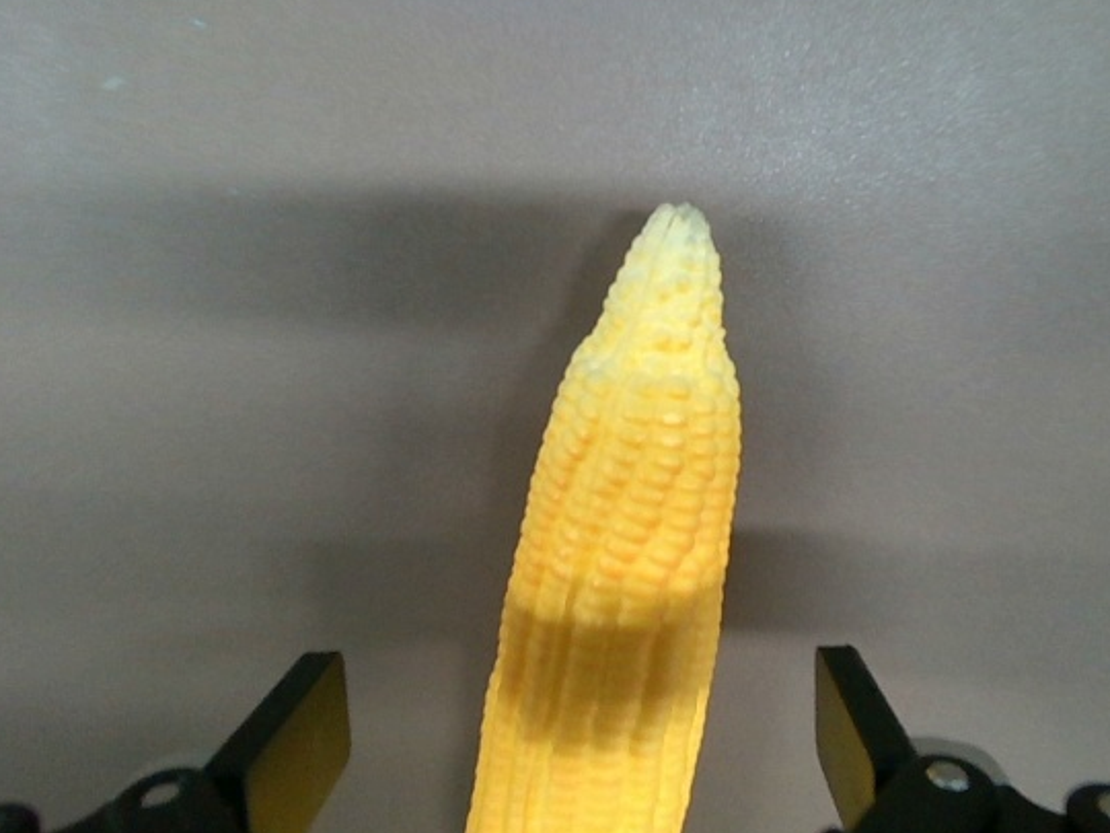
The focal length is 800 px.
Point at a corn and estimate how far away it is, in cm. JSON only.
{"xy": [597, 698], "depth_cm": 14.4}
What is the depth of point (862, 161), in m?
0.17
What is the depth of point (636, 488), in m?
0.14
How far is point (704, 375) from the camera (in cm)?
14.1
